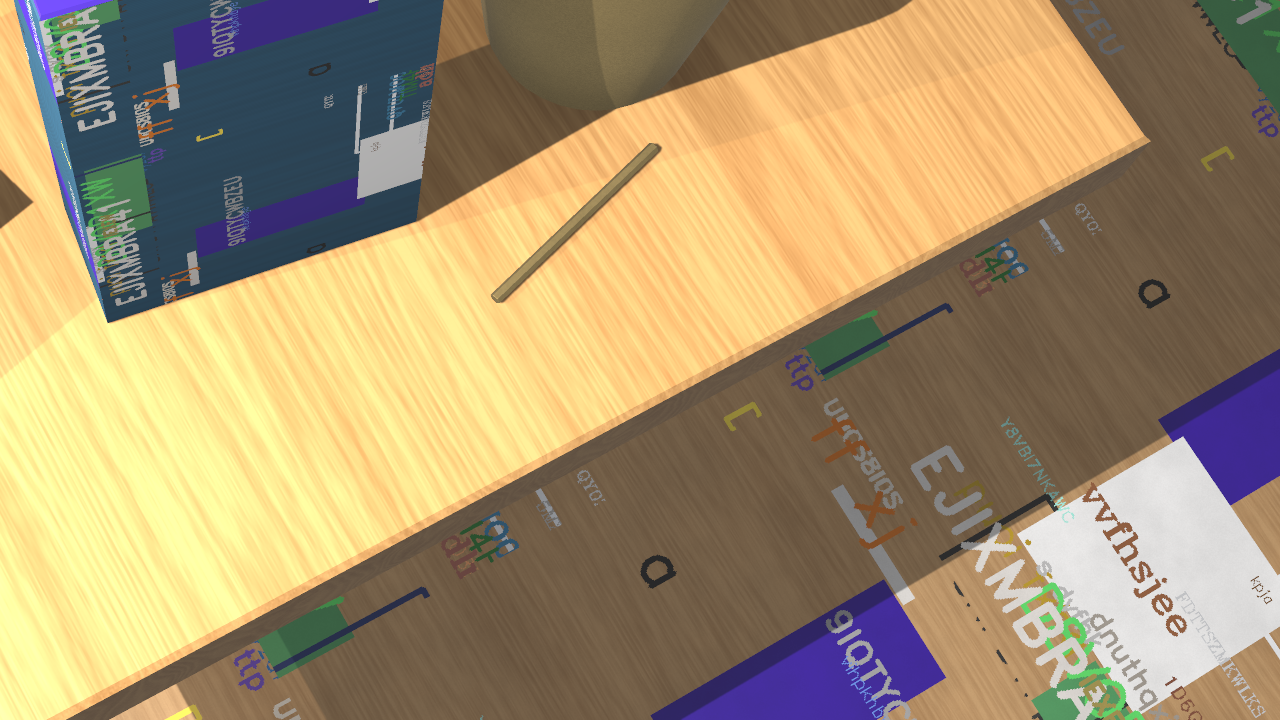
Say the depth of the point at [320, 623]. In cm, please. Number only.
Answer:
120.1
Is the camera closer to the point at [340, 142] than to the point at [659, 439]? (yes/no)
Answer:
yes
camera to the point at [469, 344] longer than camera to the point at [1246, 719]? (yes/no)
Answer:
no
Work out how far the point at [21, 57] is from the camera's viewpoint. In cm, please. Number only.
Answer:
62.4
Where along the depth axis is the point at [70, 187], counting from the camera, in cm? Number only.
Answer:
54.3
